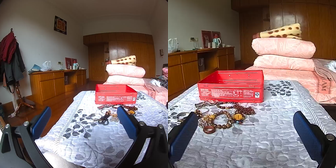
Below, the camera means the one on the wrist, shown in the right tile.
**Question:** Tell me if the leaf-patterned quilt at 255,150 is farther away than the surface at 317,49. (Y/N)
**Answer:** N

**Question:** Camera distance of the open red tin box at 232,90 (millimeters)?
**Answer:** 408 mm

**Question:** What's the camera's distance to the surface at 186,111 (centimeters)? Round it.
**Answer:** 35 cm

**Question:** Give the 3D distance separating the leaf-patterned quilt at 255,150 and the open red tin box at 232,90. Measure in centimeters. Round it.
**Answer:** 24 cm

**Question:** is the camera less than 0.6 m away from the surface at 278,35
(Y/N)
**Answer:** N

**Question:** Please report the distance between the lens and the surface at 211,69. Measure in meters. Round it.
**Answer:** 2.35 m

